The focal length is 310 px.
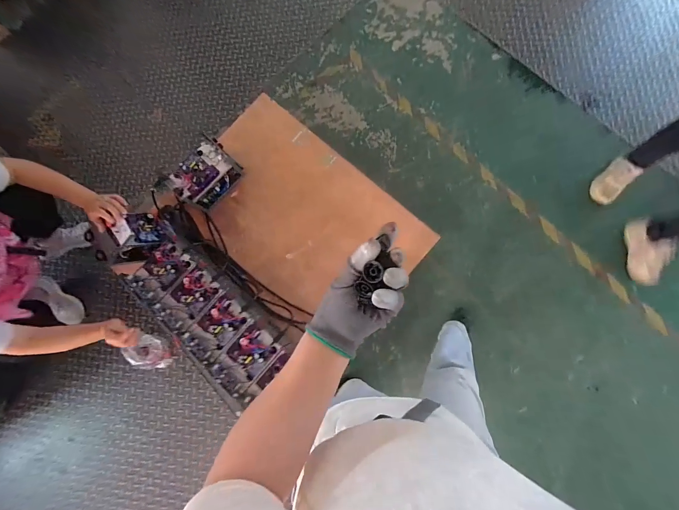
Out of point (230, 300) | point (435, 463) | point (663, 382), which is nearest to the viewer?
point (435, 463)

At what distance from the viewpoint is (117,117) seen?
1488mm

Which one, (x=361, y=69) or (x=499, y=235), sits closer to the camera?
(x=499, y=235)

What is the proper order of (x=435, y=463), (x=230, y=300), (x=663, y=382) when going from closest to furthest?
1. (x=435, y=463)
2. (x=230, y=300)
3. (x=663, y=382)

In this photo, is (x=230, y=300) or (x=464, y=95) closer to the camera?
(x=230, y=300)

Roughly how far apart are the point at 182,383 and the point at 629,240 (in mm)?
1853

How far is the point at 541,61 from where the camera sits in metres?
1.35

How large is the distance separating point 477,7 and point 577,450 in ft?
6.27

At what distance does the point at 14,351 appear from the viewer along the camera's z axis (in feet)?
3.19

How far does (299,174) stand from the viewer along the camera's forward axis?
126.4cm

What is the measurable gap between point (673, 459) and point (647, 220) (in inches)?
35.31

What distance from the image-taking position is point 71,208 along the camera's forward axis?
1.26m

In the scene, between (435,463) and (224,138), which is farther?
(224,138)

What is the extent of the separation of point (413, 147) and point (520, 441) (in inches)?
49.08

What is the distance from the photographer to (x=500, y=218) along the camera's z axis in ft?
4.19

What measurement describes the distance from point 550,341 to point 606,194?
612 millimetres

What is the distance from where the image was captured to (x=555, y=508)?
21.4 cm

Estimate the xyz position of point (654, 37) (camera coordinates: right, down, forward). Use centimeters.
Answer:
(138.0, -94.9, 134.3)

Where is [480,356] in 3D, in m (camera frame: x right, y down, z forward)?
(0.576, 0.413, 1.255)

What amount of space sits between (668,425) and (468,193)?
1150 mm

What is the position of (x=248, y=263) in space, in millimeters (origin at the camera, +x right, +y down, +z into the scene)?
(-367, 34, 1242)

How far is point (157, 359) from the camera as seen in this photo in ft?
3.96

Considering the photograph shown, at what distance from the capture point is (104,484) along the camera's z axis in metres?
1.16
